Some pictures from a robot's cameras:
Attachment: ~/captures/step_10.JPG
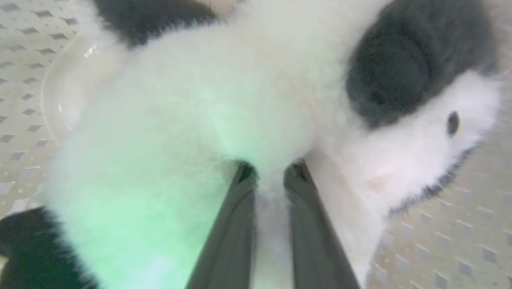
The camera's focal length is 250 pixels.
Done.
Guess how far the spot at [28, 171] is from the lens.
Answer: About 16.6 cm from the camera.
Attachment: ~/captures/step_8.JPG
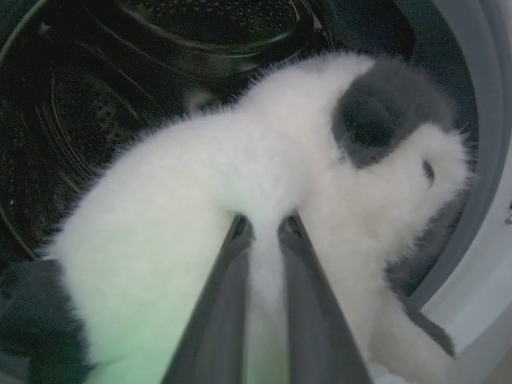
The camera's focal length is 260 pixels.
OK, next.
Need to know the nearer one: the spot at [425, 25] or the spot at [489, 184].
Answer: Going with the spot at [425, 25].
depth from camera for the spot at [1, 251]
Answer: Roughly 16.9 cm from the viewpoint.
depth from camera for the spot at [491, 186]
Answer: Maybe 14.3 cm.
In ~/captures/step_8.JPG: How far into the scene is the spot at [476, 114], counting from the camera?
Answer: Its depth is about 12.4 cm.
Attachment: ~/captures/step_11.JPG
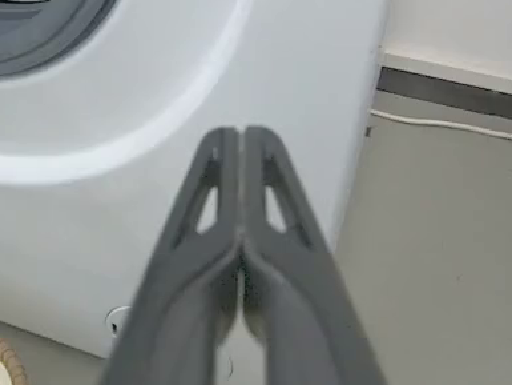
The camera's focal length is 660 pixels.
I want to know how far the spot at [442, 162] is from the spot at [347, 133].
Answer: Roughly 55.7 cm.
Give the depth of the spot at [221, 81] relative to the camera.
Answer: Roughly 34.4 cm from the viewpoint.
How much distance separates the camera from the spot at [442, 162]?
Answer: Approximately 86.7 cm.
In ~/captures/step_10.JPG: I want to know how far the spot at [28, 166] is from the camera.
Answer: Around 16.6 cm.
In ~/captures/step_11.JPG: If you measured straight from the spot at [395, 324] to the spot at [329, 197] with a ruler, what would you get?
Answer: Somewhere around 36.3 cm.
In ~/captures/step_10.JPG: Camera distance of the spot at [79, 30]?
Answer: About 16.2 cm.
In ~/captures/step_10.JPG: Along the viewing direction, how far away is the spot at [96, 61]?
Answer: Close to 17.7 cm.
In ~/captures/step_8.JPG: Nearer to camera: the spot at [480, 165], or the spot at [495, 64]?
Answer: It looks like the spot at [495, 64] is nearer.
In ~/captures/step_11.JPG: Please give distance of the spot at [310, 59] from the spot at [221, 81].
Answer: Approximately 5.2 cm.
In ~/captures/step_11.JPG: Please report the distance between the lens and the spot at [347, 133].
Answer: It's roughly 34.5 cm from the lens.
